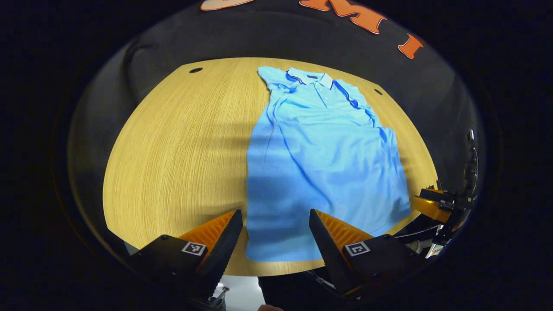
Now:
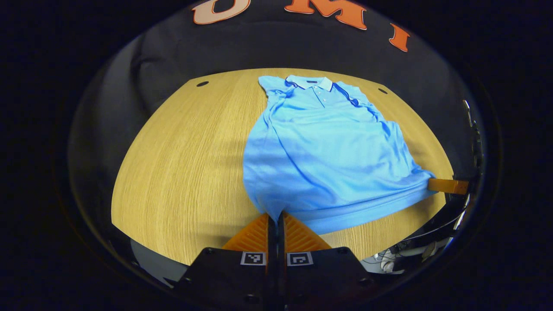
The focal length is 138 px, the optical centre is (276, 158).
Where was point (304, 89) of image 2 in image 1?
[305, 85]
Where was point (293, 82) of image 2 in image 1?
[296, 77]
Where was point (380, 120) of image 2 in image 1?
[377, 125]
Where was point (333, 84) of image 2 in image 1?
[333, 82]
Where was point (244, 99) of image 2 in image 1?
[243, 91]
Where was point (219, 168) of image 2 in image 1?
[222, 168]
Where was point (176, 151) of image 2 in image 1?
[169, 147]
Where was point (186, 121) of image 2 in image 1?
[179, 112]
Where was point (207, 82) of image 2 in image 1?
[201, 68]
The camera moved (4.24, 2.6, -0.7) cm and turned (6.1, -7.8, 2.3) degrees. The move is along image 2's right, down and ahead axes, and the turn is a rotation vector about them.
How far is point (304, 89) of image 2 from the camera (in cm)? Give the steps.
Match in image 1: (305, 85)
Lens distortion: too large to triangulate
Estimated depth: about 37.4 cm
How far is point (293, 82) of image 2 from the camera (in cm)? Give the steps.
Match in image 1: (296, 77)
Lens distortion: too large to triangulate
Estimated depth: about 39.0 cm
